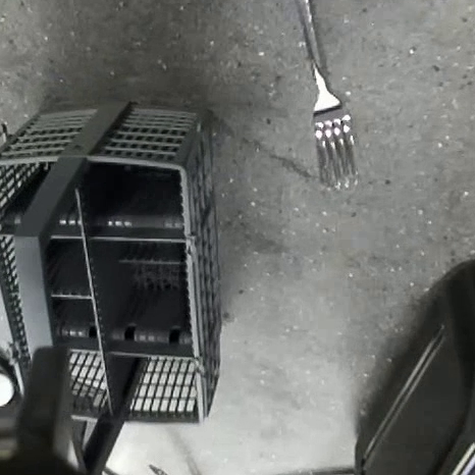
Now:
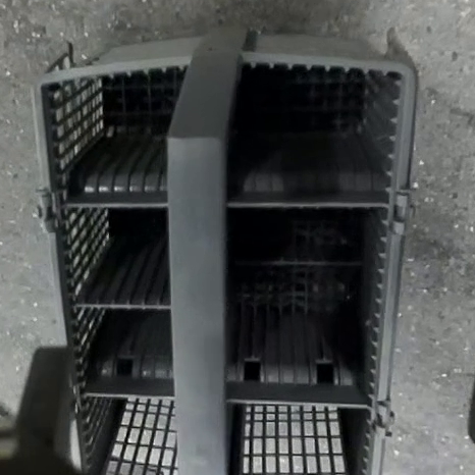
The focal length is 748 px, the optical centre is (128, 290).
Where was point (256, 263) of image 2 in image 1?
[136, 261]
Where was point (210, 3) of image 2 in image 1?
[105, 84]
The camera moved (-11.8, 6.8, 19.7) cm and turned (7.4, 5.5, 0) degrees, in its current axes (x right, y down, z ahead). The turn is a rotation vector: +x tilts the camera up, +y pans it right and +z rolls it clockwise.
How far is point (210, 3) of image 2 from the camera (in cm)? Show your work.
In image 1: (105, 84)
Lens distortion: small
With the camera's turn undone = (105, 84) rotated by (-7.4, -5.5, 0) degrees = (34, 184)
Disparity in y = 184 - 3 = 181 px
Pixels from centre = 184 - 290 = -106 px
Depth = (focal length · move down - pixels from centre · move ahead) / disparity = (748 · 6.8 - (-106) · 19.7) / 181 = (5086.4 - (-2088.2)) / 181 = 7174.6 / 181 = 39.6 cm
